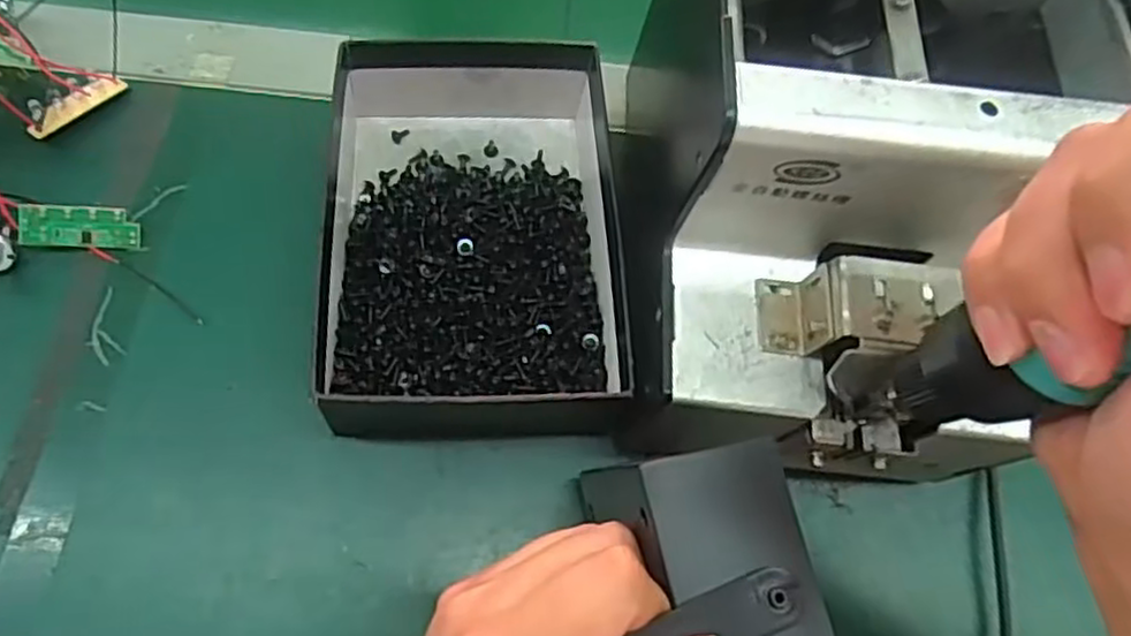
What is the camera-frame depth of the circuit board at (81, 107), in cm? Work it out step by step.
Edges: (27, 133), (118, 78)
Physical size across the view ≈ 5.0 cm
Size in pixels = √((118 - 27)² + (133 - 78)²) = 106 px
Focal length ≈ 780 px
Distance from the camera = focal length × physical size / size in pixels = 780 × 5.0 / 106 = 36.8 cm
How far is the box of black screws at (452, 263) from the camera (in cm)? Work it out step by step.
Edges: (472, 39), (472, 437)
Physical size across the view ≈ 16.8 cm
Size in pixels = 437 - 39 = 398 px
Distance from the camera = focal length × physical size / size in pixels = 780 × 16.8 / 398 = 32.9 cm
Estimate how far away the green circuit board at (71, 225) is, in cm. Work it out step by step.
Edges: (17, 224), (142, 229)
Physical size across the view ≈ 5.4 cm
Size in pixels = √((142 - 17)² + (229 - 224)²) = 125 px
Distance from the camera = focal length × physical size / size in pixels = 780 × 5.4 / 125 = 33.7 cm
